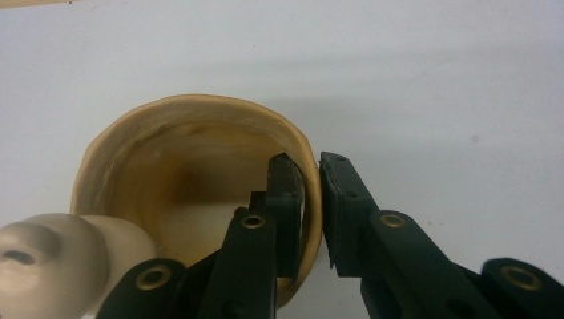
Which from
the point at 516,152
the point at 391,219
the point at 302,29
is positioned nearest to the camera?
the point at 391,219

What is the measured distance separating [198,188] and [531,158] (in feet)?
0.552

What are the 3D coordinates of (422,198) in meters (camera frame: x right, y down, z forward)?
(0.072, 0.020, 0.146)

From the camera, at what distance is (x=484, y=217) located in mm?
140

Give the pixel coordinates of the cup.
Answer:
[193, 105]

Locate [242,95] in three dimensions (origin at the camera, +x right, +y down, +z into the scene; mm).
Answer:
(-23, -39, 175)

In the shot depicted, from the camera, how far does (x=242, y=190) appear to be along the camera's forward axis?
0.149 meters

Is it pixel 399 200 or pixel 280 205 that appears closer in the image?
pixel 280 205

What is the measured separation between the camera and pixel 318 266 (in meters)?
0.145

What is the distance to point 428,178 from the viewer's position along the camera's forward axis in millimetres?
148

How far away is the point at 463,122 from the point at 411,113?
0.027m

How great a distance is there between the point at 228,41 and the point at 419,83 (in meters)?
0.119

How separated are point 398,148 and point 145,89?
158 mm

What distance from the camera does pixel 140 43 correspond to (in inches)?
7.71

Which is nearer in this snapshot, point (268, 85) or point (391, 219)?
point (391, 219)

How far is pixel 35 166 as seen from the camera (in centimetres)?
18.3

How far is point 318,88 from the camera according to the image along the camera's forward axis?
0.169 metres

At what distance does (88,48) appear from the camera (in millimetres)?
201
